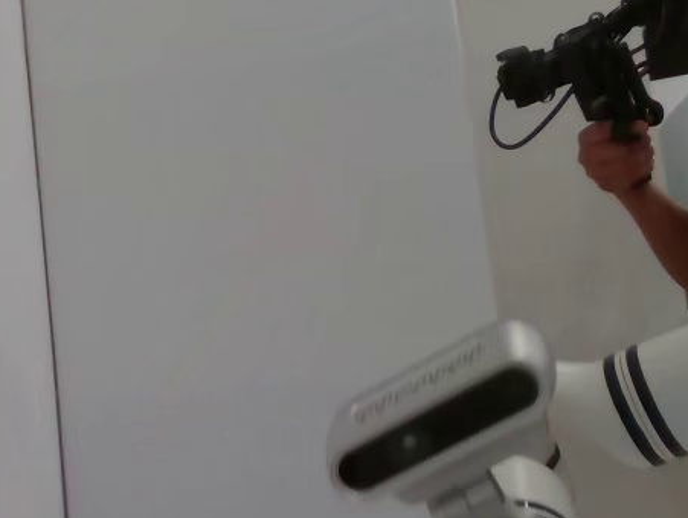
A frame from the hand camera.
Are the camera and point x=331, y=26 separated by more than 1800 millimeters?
no
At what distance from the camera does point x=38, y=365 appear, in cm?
approx. 76.2 centimeters
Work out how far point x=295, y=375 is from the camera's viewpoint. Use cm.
approx. 76.8 centimeters
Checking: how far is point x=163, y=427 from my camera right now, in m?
approx. 0.777 meters
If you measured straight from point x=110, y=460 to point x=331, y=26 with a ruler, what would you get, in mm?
approx. 412 millimeters
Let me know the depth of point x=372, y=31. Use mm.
approx. 789 millimeters
